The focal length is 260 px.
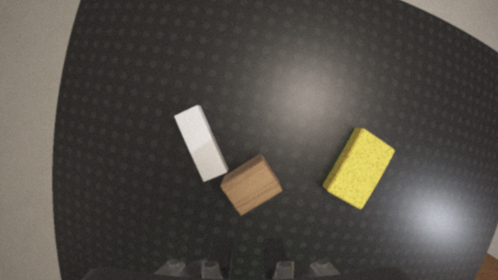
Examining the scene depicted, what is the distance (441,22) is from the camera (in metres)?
0.305

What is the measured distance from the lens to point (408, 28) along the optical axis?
30.8 cm

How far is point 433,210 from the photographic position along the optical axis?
33.5cm

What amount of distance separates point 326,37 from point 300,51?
0.043m

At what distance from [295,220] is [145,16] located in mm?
352

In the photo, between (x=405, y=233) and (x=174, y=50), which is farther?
(x=405, y=233)

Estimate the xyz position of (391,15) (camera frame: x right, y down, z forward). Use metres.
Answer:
(0.211, -0.181, 0.307)

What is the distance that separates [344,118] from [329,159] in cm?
5.8

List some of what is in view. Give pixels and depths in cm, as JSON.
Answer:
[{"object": "block", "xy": [251, 184], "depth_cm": 27.8}, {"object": "sponge", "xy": [358, 167], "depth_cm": 29.6}]

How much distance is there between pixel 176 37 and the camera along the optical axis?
314mm

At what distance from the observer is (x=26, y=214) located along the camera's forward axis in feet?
3.785

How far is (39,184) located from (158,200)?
1362mm

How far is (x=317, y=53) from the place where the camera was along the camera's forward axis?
1.032ft

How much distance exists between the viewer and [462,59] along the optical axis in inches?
12.19

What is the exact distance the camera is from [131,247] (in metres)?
0.345

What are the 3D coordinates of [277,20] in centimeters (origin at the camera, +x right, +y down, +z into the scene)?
(3.7, -15.6, 31.1)

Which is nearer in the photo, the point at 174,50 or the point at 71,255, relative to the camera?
the point at 174,50
